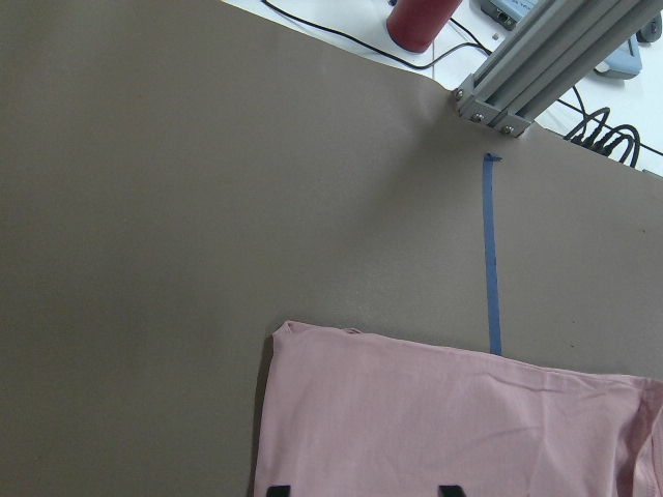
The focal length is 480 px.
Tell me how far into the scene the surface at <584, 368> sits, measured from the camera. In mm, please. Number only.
366
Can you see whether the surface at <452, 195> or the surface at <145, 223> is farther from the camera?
surface at <452, 195>
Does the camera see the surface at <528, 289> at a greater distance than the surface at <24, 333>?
Yes
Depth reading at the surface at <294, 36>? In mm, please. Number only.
389
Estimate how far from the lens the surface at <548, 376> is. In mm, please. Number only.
349
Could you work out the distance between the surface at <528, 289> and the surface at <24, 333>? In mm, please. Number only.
336
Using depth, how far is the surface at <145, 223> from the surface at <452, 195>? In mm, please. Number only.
231
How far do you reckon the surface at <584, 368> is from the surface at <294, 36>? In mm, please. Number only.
345
